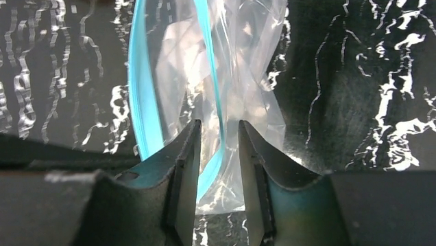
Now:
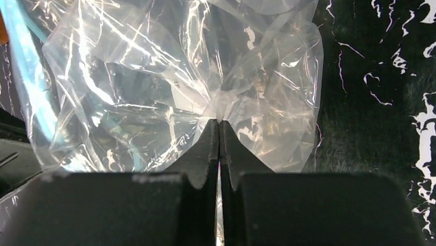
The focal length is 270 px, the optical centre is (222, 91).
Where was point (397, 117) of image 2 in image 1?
[372, 84]
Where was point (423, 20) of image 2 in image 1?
[399, 27]
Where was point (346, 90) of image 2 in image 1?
[343, 62]
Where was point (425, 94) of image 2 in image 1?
[390, 72]
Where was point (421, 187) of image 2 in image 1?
[375, 132]
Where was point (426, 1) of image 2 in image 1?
[403, 15]
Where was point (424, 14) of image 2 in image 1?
[400, 22]
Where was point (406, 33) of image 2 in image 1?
[388, 32]
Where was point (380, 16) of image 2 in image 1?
[376, 18]
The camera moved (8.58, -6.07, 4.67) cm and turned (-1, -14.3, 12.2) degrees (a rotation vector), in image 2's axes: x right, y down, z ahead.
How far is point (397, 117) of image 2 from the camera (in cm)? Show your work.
Same point in image 1: (372, 84)
Lens distortion: small
With the camera's turn undone = (372, 84) rotated by (1, 14.3, -12.2) degrees = (470, 31)
Disparity in y = 31 - 117 = -86 px
Pixels from centre = 31 - 91 = -60 px
Depth = (focal length × move down - pixels from centre × move ahead) / disparity = (270 × (-6.07) - (-60) × 4.67) / (-86) = (-1638.9 - (-280.2)) / (-86) = -1358.7 / (-86) = 15.8 cm
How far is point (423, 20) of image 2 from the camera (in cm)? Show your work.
Same point in image 1: (399, 27)
Lens distortion: small
With the camera's turn undone = (399, 27) rotated by (1, 14.3, -12.2) degrees = (494, -46)
Disparity in x = 494 - 423 = 71 px
Pixels from centre = 494 - 222 = 272 px
Depth = (focal length × move right - pixels from centre × move ahead) / disparity = (270 × 8.58 - 272 × 4.67) / 71 = (2316.6 - 1270.24) / 71 = 1046.36 / 71 = 14.7 cm
